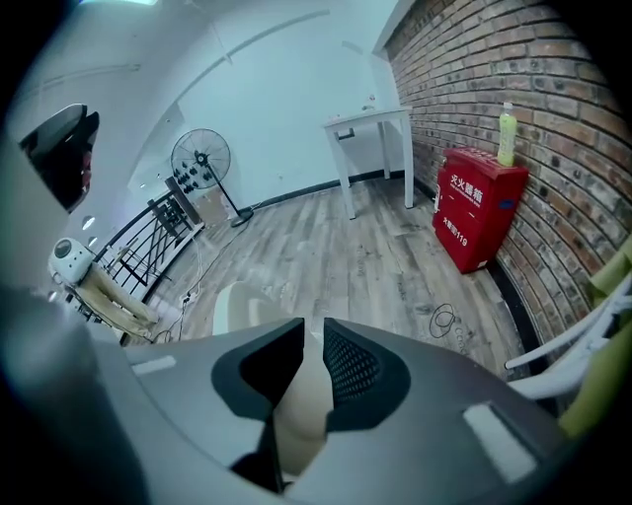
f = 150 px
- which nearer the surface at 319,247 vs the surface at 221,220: the surface at 319,247
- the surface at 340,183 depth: 1.8 meters
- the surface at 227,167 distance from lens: 1.7 meters
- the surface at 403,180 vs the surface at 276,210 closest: the surface at 403,180
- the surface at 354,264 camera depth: 0.9 meters
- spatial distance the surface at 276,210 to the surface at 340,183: 0.9 meters
